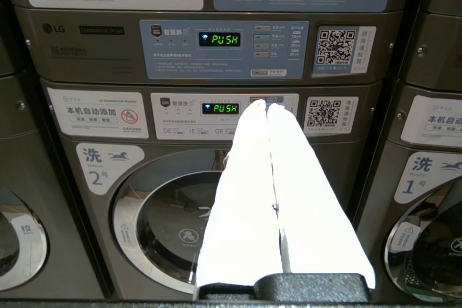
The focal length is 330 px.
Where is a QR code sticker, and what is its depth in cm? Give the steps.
Location: (335, 42)
Edge pixels: (317, 46), (353, 48)
Span in pixels = sqrt((353 - 317)^2 + (48 - 46)^2) = 36 px
Actual span: about 6.4 cm
Depth = focal length * actual span / span in pixels = 330 * 6.4 / 36 = 58.7 cm
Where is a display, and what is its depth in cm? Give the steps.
Location: (211, 39)
Edge pixels: (199, 39), (239, 39)
Span in pixels = 239 - 199 = 40 px
Actual span: about 6.9 cm
Depth = focal length * actual span / span in pixels = 330 * 6.9 / 40 = 56.9 cm
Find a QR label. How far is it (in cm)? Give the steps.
Location: (328, 118)
Edge pixels: (305, 116), (354, 115)
Span in pixels = sqrt((354 - 305)^2 + (116 - 115)^2) = 49 px
Actual span: about 9.9 cm
Depth = focal length * actual span / span in pixels = 330 * 9.9 / 49 = 66.7 cm
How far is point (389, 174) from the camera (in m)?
0.73
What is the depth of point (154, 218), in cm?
82.7
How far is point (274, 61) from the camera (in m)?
0.58
